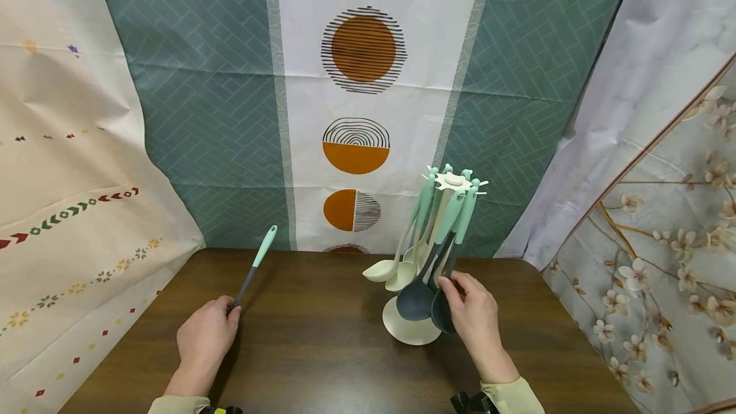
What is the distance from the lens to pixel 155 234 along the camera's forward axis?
25.38 inches

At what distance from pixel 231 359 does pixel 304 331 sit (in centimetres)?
14.2

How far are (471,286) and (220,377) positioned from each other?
0.49 m

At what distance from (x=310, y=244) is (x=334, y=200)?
0.613 feet

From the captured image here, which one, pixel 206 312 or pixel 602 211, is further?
pixel 602 211

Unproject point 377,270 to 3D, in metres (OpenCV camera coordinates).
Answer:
(0.011, 0.147, 0.576)

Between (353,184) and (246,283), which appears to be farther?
(353,184)

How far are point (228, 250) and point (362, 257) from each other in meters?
0.39

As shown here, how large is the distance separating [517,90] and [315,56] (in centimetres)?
40.3

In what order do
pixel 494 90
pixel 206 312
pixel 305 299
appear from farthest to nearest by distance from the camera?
1. pixel 305 299
2. pixel 494 90
3. pixel 206 312

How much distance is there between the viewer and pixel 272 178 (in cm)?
64.4

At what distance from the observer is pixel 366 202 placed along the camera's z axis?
69.8cm

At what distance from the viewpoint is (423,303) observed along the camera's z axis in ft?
1.76

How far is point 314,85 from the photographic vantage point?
54.3 cm

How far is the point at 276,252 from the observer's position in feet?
2.57

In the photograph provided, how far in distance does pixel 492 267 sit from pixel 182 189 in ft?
2.79

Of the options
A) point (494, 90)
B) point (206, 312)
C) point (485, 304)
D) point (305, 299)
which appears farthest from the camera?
point (305, 299)

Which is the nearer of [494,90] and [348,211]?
[494,90]

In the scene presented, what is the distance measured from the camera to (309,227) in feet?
2.48

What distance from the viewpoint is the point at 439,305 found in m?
0.54

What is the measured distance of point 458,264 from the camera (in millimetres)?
828

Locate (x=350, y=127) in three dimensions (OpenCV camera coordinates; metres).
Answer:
(-0.046, -0.193, 0.591)

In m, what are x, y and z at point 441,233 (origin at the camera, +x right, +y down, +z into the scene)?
(0.110, 0.046, 0.428)
